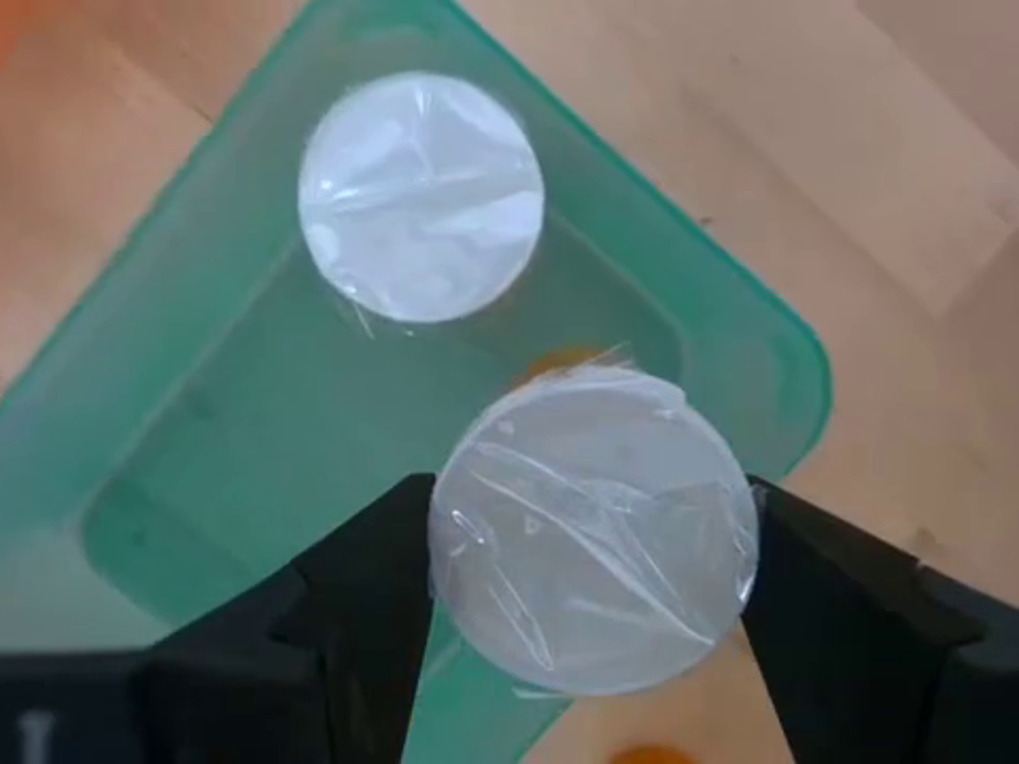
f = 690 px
Any idea how wide the white cap @ (423,177) is? 4.4 centimetres
For the white cap @ (423,177) and the teal-green plastic bin @ (215,414), which is farther from the camera? the teal-green plastic bin
Give me the direct distance from the teal-green plastic bin @ (215,414) to the white cap @ (423,177). 11.2 centimetres
